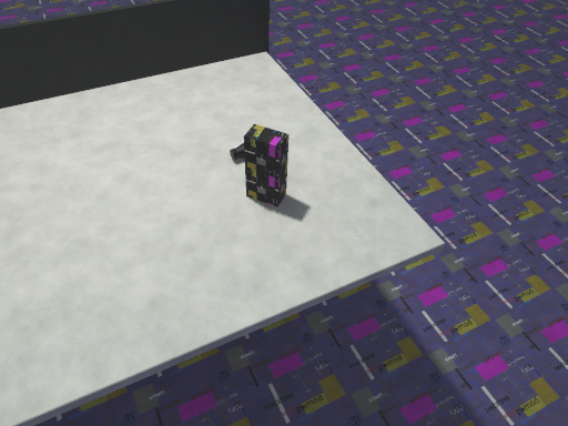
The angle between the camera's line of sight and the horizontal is 47 degrees.
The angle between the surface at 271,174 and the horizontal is 90 degrees.
